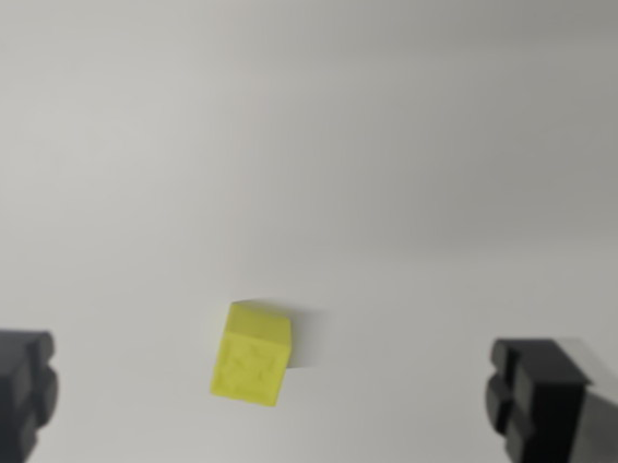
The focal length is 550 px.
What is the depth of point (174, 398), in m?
0.501
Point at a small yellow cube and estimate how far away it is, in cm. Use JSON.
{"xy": [251, 355], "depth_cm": 43.0}
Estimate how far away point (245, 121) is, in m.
0.438
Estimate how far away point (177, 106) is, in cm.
43.6
